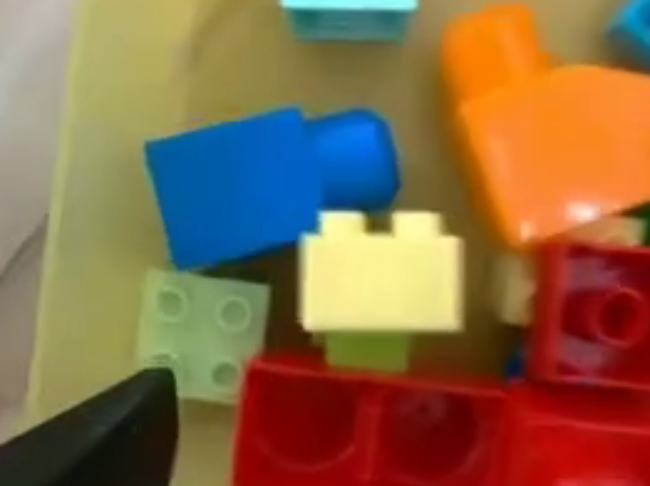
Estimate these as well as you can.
To list the long red studded block located at 425,447 ahead of the orange wedge block located at 586,140 when naming things across the image from one edge to the other, which edge, right or left, do you begin at?
=> Left
Is a leftward move in the image the correct choice for getting from the orange wedge block located at 586,140 to the pale yellow block located at 385,271?
=> Yes
Trimming the picture strip by strip from its top, does the orange wedge block located at 586,140 survive longer than the long red studded block located at 425,447?
=> No
To crop the blue block located at 251,187 out of this picture while leaving the pale yellow block located at 385,271 in, which edge, left or right, should the crop come from?
=> Left
Because of the long red studded block located at 425,447, which side of the frame is the safe lane, right or left?
=> Left
Which side of the photo, bottom or top, should a crop start from so that the pale yellow block located at 385,271 disappears before the orange wedge block located at 586,140?
=> Bottom
